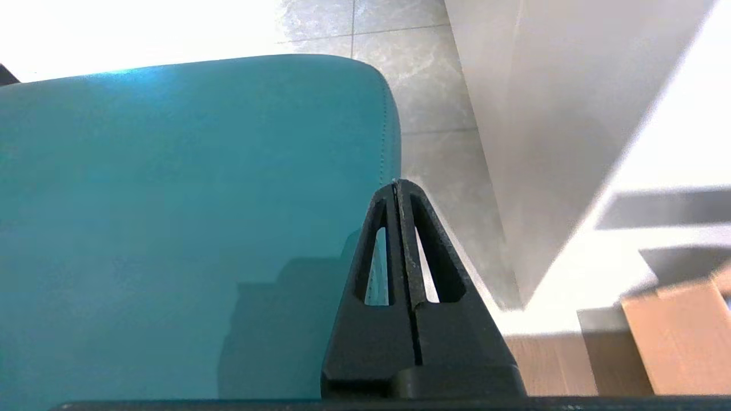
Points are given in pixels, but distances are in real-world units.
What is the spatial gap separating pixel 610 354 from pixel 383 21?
132.5 centimetres

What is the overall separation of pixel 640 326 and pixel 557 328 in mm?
134

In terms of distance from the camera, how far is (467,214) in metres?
0.883

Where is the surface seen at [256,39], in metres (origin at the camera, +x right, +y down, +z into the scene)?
(-0.474, -0.710, 1.544)

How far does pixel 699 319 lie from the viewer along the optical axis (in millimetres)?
541

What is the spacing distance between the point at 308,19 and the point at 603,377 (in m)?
1.579

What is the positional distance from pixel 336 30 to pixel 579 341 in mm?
1345

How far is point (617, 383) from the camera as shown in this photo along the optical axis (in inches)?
25.21

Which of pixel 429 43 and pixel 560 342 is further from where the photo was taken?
pixel 429 43

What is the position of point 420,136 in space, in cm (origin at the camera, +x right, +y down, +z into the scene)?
(14.9, -20.5, 105.8)

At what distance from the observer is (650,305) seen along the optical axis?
1.980 ft

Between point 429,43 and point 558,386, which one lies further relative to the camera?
point 429,43

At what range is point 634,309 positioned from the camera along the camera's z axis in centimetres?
63.2

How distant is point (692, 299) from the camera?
0.562 m

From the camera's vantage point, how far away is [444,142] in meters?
1.030

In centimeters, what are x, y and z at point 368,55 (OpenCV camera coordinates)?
(0.0, -55.1, 133.4)

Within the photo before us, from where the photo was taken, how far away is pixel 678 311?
1.868 ft

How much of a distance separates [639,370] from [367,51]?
121.7cm

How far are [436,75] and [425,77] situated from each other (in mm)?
35

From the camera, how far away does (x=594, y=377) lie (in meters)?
0.652
